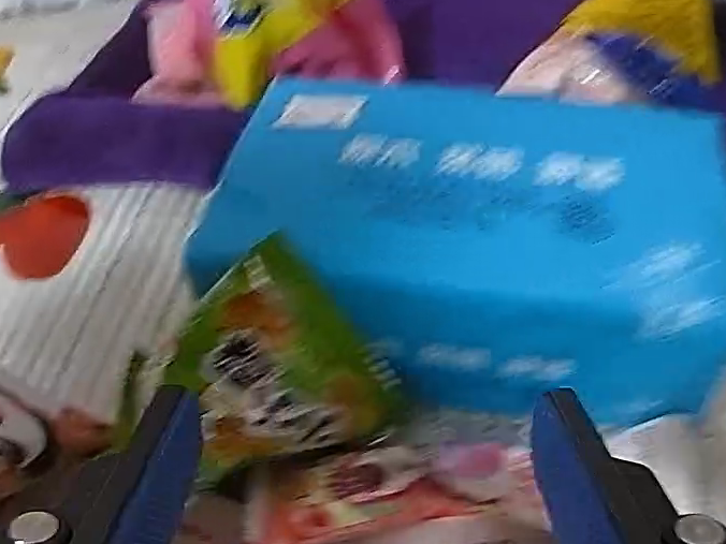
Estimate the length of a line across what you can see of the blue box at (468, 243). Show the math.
Actual size ≈ 10.1 cm
Opposite edges: (468, 411), (469, 87)
Size in the image = sqrt((469 - 468)^2 + (411 - 87)^2) = 324 px
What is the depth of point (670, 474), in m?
0.161
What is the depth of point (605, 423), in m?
0.182
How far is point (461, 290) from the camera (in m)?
0.160
